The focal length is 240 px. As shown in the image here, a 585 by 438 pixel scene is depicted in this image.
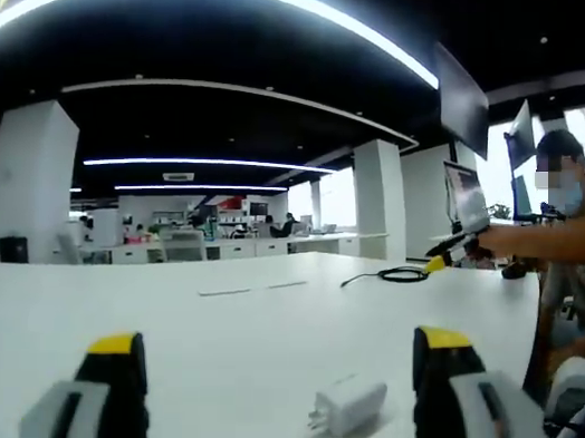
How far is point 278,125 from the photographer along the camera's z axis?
389.4cm

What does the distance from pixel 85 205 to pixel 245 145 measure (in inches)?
173.66

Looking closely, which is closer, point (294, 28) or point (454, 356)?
point (454, 356)

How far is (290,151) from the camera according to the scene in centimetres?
511.7

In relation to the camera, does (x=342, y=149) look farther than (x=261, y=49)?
Yes

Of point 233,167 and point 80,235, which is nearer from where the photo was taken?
point 80,235

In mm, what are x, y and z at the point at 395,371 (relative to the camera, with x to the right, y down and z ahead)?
(111, 157, 190)

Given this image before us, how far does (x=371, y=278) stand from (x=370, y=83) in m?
3.029

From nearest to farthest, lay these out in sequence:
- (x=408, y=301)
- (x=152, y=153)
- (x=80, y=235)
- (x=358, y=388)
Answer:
(x=358, y=388)
(x=408, y=301)
(x=80, y=235)
(x=152, y=153)

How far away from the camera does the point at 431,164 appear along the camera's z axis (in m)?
4.678

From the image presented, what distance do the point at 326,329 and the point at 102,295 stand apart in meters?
0.520

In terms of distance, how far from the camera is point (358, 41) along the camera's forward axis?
1.940 meters

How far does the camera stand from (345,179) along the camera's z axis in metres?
6.015

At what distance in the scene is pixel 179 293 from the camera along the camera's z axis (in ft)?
1.648

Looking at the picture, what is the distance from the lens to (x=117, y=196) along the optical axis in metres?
4.708

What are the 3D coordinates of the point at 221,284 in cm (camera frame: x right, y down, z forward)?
(-19.7, 18.4, 61.8)

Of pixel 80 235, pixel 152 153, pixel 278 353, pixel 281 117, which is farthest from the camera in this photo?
pixel 152 153

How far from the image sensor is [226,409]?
14.4 centimetres

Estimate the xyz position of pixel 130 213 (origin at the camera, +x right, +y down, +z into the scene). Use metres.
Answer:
(-4.008, -0.166, 4.819)

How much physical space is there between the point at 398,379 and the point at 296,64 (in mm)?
2914

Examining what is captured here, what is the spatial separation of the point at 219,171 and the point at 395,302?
18.406 feet

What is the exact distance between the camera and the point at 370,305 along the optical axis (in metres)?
0.409

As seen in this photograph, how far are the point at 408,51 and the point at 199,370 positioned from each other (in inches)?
109.76
